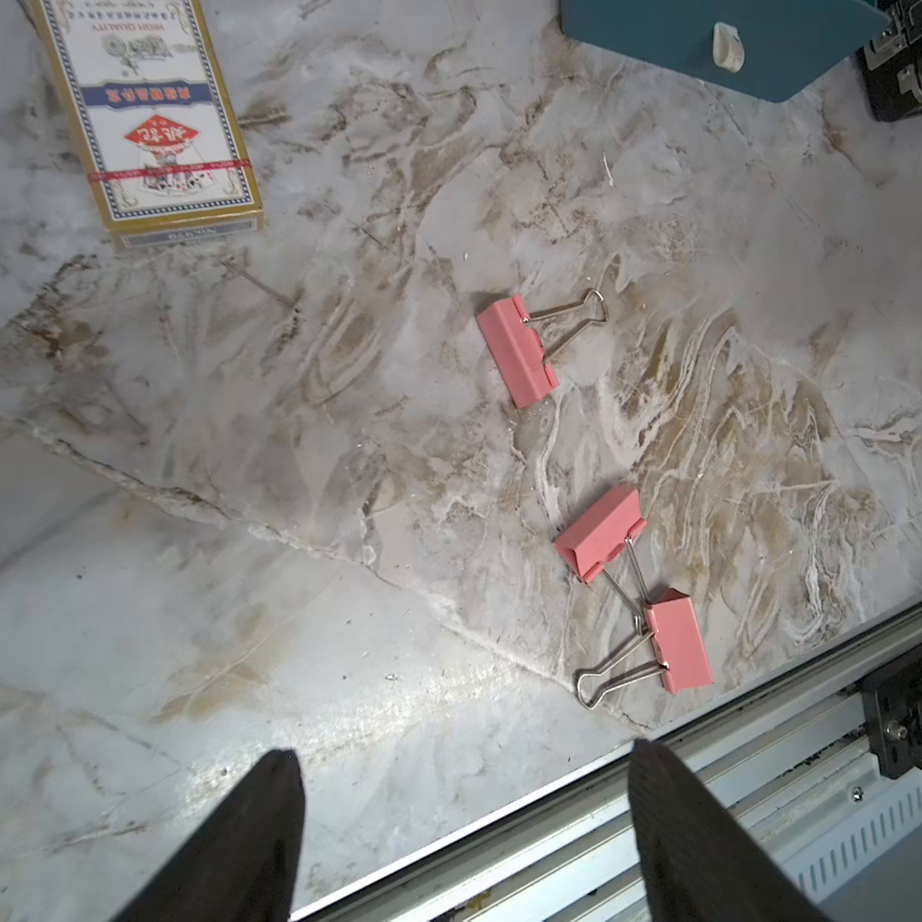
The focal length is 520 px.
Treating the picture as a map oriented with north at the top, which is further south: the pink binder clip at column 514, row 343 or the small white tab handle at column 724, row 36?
The pink binder clip.
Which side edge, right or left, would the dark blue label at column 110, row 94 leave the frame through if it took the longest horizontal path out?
Right.
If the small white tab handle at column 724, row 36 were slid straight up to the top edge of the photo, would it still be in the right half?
Yes.
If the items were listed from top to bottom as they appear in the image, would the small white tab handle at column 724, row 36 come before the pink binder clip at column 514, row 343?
Yes.
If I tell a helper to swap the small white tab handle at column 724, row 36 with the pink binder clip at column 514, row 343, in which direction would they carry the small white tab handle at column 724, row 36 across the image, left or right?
Left.
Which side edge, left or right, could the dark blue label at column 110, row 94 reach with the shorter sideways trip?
Left.
